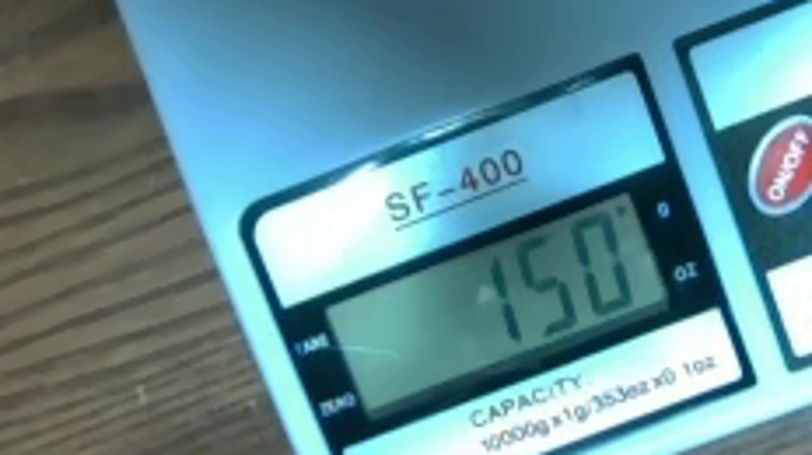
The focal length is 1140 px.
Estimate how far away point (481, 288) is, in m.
0.181
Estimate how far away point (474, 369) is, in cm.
18.3
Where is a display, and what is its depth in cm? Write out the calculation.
Location: (558, 285)
Opposite edges: (349, 361), (648, 250)
Size in the image = √((648 - 349)² + (361 - 250)²) = 319 px
Real size ≈ 5.1 cm
Depth = focal length × real size / size in the image = 1140 × 5.1 / 319 = 18.2 cm
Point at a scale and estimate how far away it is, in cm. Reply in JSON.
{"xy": [628, 194], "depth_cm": 17.9}
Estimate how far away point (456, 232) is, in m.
0.180
